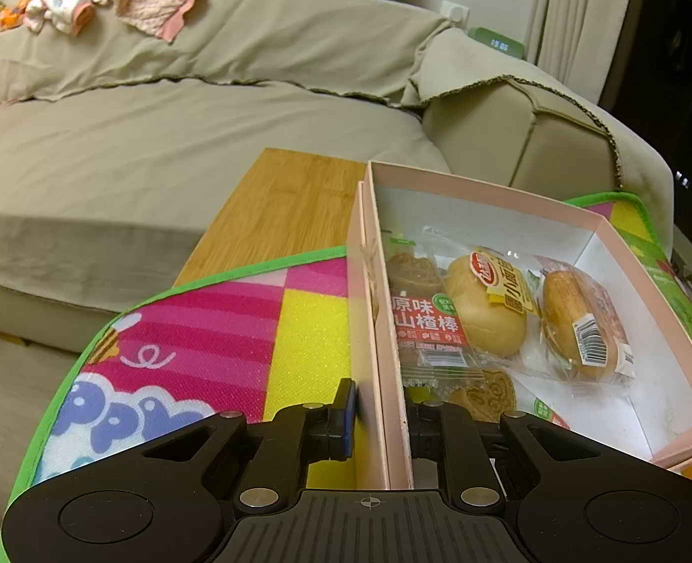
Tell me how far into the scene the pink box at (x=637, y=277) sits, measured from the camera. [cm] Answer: Around 19.2 cm.
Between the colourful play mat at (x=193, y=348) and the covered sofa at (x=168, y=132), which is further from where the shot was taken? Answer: Probably the covered sofa.
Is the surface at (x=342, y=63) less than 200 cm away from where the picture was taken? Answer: Yes.
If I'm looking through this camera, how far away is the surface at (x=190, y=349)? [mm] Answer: 174 mm, roughly.
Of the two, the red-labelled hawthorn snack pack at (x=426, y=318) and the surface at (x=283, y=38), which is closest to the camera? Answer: It looks like the red-labelled hawthorn snack pack at (x=426, y=318) is nearer.
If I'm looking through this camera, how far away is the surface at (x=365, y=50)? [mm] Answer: Maybe 791 mm.
